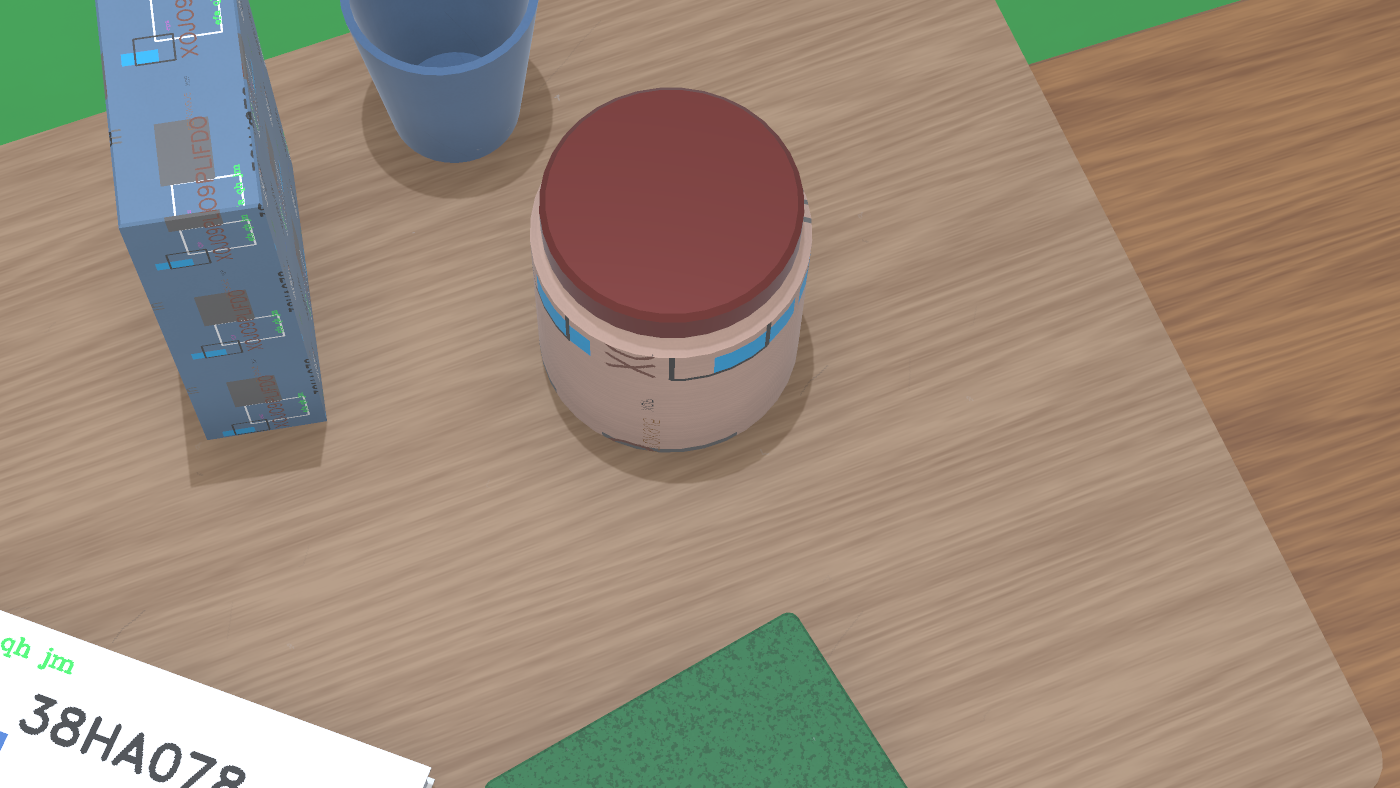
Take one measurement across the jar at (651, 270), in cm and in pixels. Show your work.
True size ≈ 8.5 cm
Endpoints: (533, 270), (807, 270)
Apparent size = 807 - 533 = 274 px
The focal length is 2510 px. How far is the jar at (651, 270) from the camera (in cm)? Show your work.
Depth = focal length * true size / apparent size = 2510 * 8.5 / 274 = 77.9 cm
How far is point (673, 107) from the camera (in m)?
0.778
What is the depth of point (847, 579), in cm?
82.6
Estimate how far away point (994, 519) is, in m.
0.835
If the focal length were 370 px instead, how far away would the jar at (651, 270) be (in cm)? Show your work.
Depth = focal length * true size / apparent size = 370 * 8.5 / 274 = 11.5 cm
